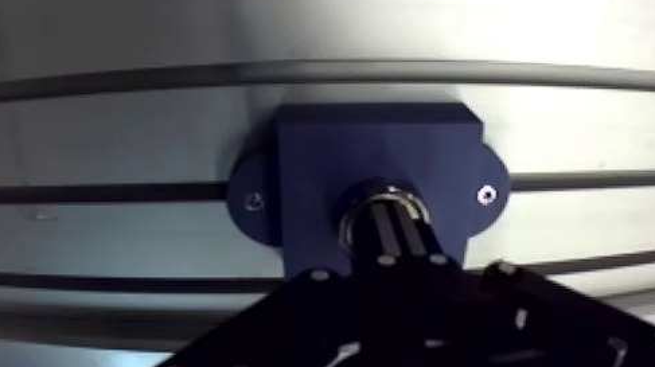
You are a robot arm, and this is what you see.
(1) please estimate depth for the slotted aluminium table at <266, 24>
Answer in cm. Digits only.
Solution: 18.5
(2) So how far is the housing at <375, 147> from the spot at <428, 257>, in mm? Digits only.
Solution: 56
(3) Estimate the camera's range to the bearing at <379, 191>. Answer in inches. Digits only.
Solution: 7.3
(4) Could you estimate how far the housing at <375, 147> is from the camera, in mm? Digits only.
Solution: 185
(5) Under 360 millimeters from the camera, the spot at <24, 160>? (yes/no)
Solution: Yes.
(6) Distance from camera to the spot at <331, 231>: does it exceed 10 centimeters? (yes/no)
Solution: Yes.
